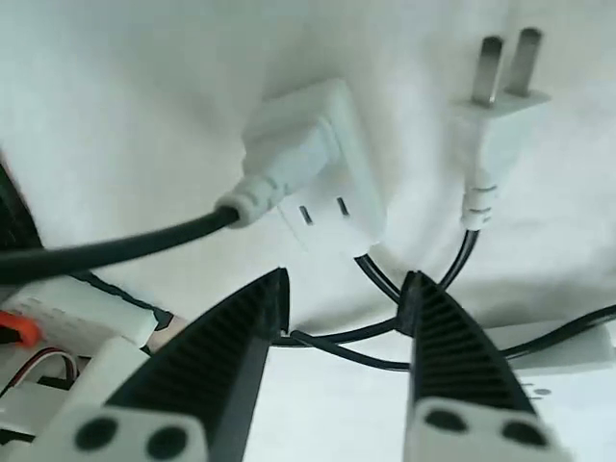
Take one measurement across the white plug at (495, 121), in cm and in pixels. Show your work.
Physical span ~ 5.1 cm
Edge pixels: (463, 201), (533, 29)
Span in pixels = sqrt((533 - 463)**2 + (201 - 29)**2) = 186 px
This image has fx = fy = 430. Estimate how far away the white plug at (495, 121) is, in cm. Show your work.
Distance from the camera = focal length * physical span / span in pixels = 430 * 5.1 / 186 = 11.8 cm
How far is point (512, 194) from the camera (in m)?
0.133
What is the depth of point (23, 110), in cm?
15.3
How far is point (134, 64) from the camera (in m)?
0.134
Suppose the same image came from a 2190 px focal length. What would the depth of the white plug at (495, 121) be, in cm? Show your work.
Distance from the camera = focal length * physical span / span in pixels = 2190 * 5.1 / 186 = 60.0 cm
